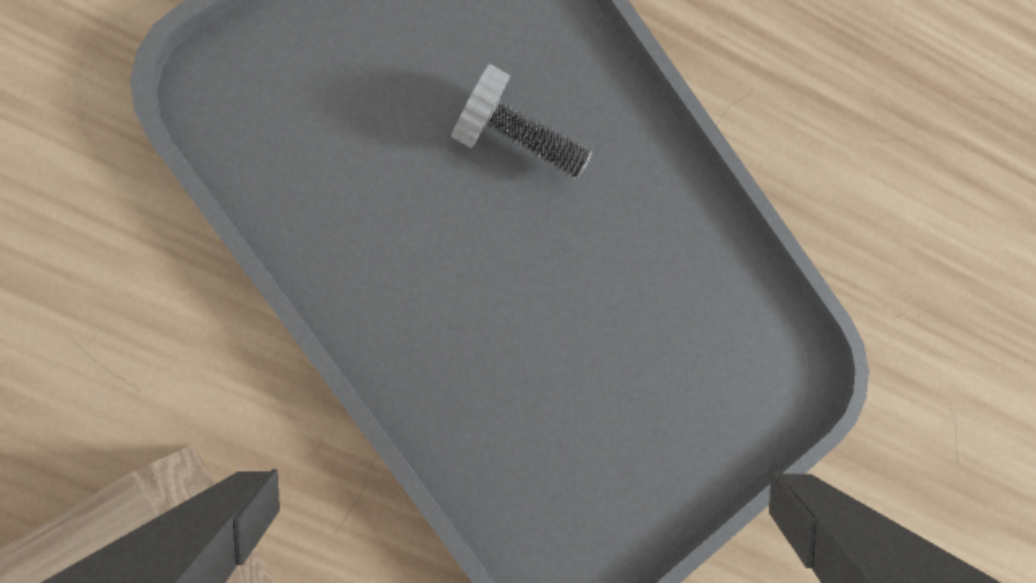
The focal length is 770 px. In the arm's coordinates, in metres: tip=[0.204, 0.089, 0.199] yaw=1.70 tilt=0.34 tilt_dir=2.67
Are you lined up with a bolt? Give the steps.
Bolt: at (515, 125)
Going straight down, the gripper lands at: (455, 435)
Offset right in the picture ≈ 0.015 m
Offset up in the picture ≈ 0.092 m
Picture right, in the arm's axes = (cos(yaw), sin(yaw)) = (cos(1.70), sin(1.70)) = (-0.129, 0.992)
Picture up, in the arm's axes = (-sin(yaw), cos(yaw)) = (-0.992, -0.129)
Move = offset right × picture right + offset up × picture up = 0.015 × (-0.129, 0.992) + 0.092 × (-0.992, -0.129) = (-0.093, 0.003) m
New position = tip + move = (0.204, 0.089) + (-0.093, 0.003) = (0.111, 0.092) m
Length of the move = √((-0.093)² + 0.003²) = 0.093 m
Lined up (within 0.02 m)? 0.093 ≥ 0.02, so no
